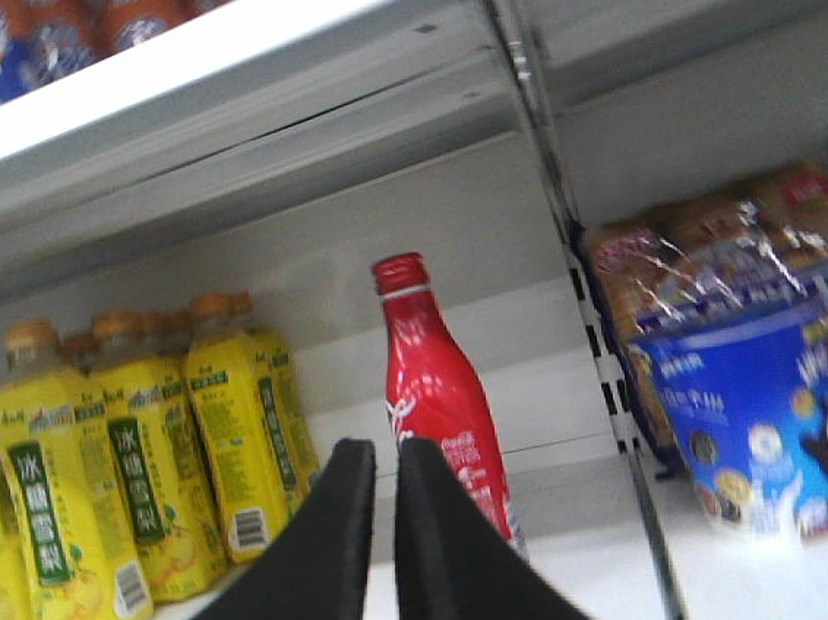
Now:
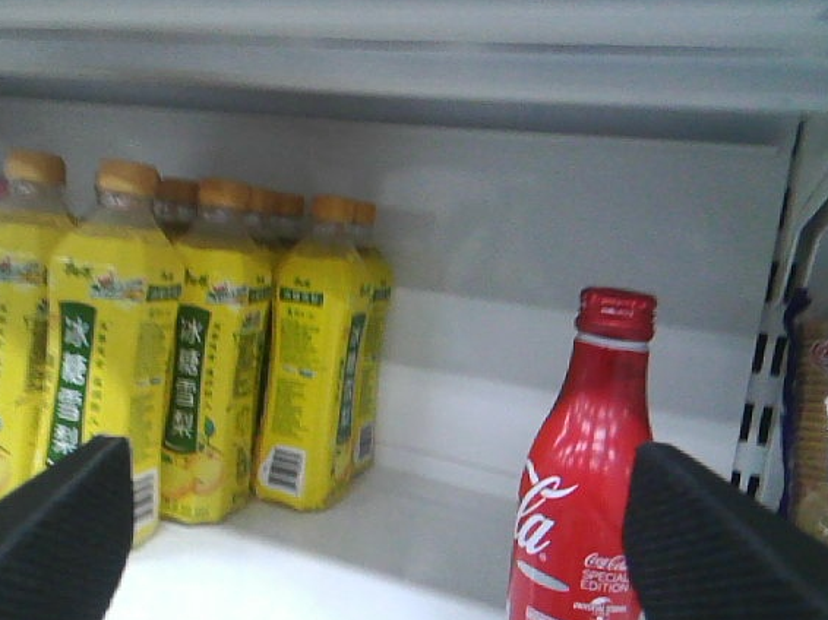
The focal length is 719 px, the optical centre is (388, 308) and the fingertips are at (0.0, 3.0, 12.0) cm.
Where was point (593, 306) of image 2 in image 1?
[381, 274]
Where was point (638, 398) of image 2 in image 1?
[434, 321]
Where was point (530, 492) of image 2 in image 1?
[393, 419]
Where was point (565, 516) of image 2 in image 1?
[416, 423]
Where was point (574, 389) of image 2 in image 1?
[392, 336]
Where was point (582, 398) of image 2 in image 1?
[398, 338]
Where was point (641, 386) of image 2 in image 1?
[434, 313]
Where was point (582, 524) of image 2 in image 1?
[429, 422]
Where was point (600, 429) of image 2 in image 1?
[415, 352]
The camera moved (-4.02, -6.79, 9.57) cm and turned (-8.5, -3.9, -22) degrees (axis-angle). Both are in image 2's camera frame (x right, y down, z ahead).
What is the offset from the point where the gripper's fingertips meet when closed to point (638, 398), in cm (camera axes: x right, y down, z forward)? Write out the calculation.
In image 1: (434, 321)
Lens distortion: small
With the camera's turn undone = (434, 321) rotated by (8.5, 3.9, 22) degrees = (495, 242)
Parallax in y = 242 − 398 = -156 px
Pixels from centre = 242 − 308 = -66 px
Depth = (focal length × move down − pixels from centre × move ahead) / parallax = (719 × (-6.79) − (-66) × 9.57) / (-156) = (-4882.01 − (-631.62)) / (-156) = -4250.39 / (-156) = 27.2 cm
Right of the camera = (x − centre x) × depth / focal length = (638 − 388) × 27.2 / 719 = 9.5 cm
Down from the camera = (y − centre y) × depth / focal length = (398 − 308) × 27.2 / 719 = 3.4 cm
From the fingertips = (right, down, depth) − fingertips = (9.5, 3.4, 27.2) − (0.0, 3.0, 12.0) = (9.5, 0.4, 15.2) cm
Between the fingers? no
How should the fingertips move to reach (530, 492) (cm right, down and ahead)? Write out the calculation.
In image 1: (393, 419)
Lens distortion: small
With the camera's turn undone = (393, 419) rotated by (8.5, 3.9, 22) degrees = (419, 317)
Parallax in y = 317 − 492 = -175 px
Pixels from centre = 317 − 308 = 9 px
Depth = (focal length × move down − pixels from centre × move ahead) / parallax = (719 × (-6.79) − 9 × 9.57) / (-175) = (-4882.01 − 86.13) / (-175) = -4968.14 / (-175) = 28.4 cm
Right of the camera = (x − centre x) × depth / focal length = (530 − 388) × 28.4 / 719 = 5.6 cm
Down from the camera = (y − centre y) × depth / focal length = (492 − 308) × 28.4 / 719 = 7.3 cm
From the fingertips = (right, down, depth) − fingertips = (5.6, 7.3, 28.4) − (0.0, 3.0, 12.0) = (5.6, 4.3, 16.4) cm
Between the fingers? no
